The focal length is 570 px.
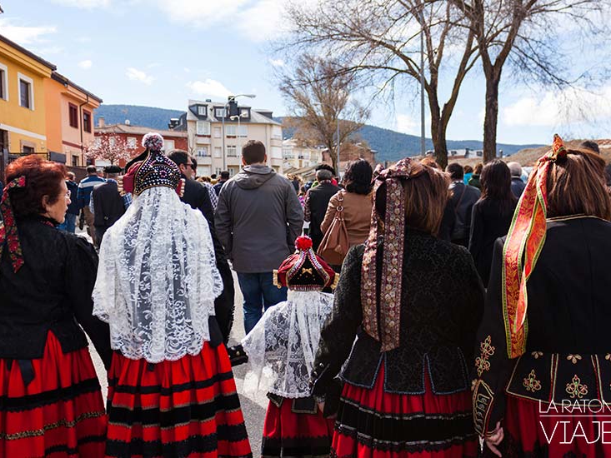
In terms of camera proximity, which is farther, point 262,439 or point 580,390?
point 262,439

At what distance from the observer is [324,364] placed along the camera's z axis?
270 centimetres

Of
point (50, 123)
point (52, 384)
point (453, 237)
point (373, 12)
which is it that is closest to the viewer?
point (52, 384)

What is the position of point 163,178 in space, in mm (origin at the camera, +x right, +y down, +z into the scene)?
(-756, -269, 3046)

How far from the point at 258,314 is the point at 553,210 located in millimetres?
3673

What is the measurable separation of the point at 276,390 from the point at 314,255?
855 millimetres

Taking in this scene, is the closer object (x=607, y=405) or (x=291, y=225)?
(x=607, y=405)

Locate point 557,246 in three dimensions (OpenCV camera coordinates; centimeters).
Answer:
(99, 7, 223)

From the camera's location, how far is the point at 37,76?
88.1ft

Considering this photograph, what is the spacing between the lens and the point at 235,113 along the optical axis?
1040 inches

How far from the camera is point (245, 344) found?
351cm

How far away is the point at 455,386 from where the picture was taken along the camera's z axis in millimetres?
2491

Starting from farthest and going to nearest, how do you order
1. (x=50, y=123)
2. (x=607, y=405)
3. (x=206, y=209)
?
(x=50, y=123) → (x=206, y=209) → (x=607, y=405)

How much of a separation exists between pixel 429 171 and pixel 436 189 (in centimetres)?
8

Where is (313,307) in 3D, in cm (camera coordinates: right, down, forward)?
(5, 49, 352)

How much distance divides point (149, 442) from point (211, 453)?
0.32m

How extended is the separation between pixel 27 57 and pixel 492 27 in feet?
66.9

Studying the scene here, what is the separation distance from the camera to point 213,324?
10.4ft

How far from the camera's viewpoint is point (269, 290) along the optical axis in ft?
18.1

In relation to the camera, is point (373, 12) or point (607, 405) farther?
point (373, 12)

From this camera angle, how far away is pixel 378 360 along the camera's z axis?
2.54 metres

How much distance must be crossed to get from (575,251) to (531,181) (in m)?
0.39

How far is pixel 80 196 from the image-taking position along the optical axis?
1263 cm
